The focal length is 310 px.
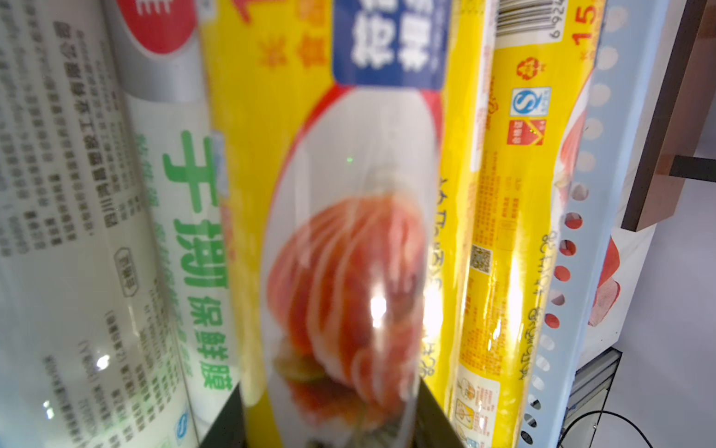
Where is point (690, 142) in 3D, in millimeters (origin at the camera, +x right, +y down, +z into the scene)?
(453, -106, 450)

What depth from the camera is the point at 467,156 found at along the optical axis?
0.100m

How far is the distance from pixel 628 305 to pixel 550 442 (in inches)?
19.49

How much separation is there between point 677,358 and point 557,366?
0.560 meters

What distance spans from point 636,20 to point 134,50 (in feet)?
0.604

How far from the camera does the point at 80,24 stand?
0.202 feet

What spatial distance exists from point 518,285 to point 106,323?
0.146m

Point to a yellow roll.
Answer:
(347, 250)

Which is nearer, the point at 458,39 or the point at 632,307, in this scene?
the point at 458,39

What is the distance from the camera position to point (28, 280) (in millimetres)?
67

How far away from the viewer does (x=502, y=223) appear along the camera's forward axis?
130 mm

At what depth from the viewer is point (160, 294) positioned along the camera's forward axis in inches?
3.59

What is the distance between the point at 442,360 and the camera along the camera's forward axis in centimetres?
12.1

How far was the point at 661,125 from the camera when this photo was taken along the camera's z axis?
1.274ft

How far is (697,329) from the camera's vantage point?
1.741ft

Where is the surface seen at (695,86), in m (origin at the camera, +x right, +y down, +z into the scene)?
(0.412, -0.159, 0.402)

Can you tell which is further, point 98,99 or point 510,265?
point 510,265

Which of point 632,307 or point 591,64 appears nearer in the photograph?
point 591,64
